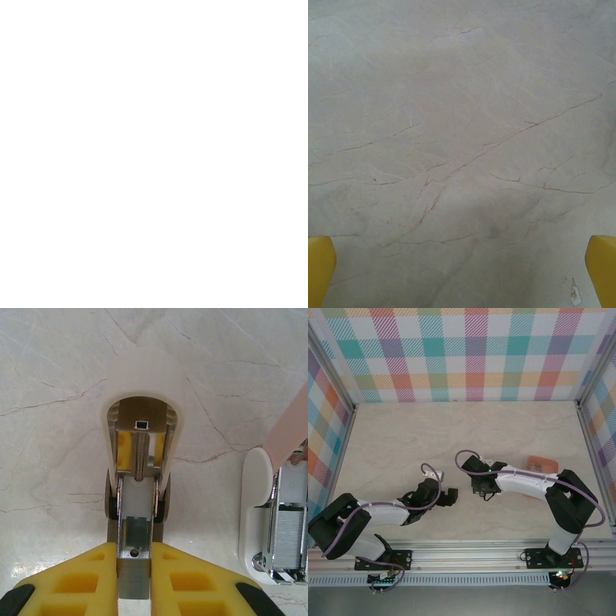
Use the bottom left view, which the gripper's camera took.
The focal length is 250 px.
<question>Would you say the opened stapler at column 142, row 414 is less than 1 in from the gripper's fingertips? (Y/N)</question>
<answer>N</answer>
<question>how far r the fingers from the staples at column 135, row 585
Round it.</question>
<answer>I estimate 1 cm.</answer>
